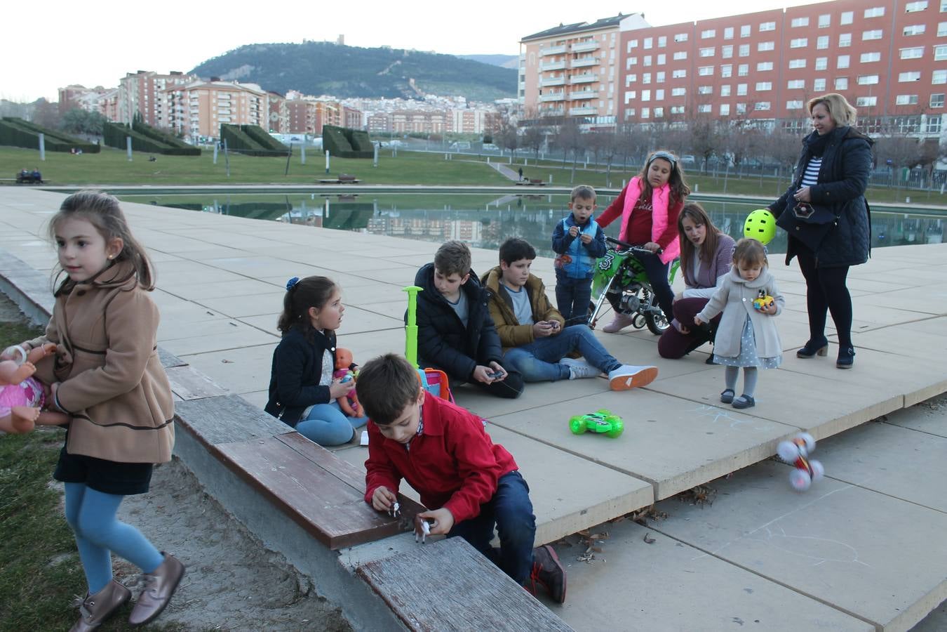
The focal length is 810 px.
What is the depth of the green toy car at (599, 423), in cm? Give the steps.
Opposite edges: (569, 420), (624, 425)
Physical size ≈ 30.5 cm
Size in pixels = √((624 − 569)² + (425 − 420)²) = 55 px
Distance from the camera = focal length × physical size / size in pixels = 810 × 30.5 / 55 = 449.2 cm
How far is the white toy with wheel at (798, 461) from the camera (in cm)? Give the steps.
Opposite edges: (785, 439), (808, 489)
Physical size ≈ 28.5 cm
Size in pixels = √((808 − 785)² + (489 − 439)²) = 55 px
Distance from the camera = focal length × physical size / size in pixels = 810 × 28.5 / 55 = 419.7 cm
